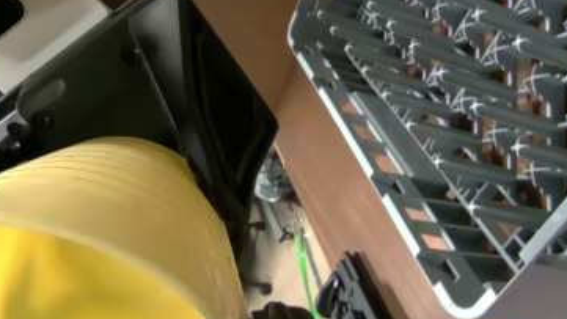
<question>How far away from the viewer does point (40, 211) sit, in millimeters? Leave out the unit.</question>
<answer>65</answer>
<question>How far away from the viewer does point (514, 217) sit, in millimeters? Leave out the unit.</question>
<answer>380</answer>
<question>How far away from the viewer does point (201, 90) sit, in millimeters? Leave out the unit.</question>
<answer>146</answer>
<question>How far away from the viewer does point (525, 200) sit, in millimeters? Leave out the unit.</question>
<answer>431</answer>
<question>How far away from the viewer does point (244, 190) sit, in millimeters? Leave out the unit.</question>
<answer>144</answer>
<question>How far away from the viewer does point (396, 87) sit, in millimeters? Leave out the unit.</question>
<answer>549</answer>
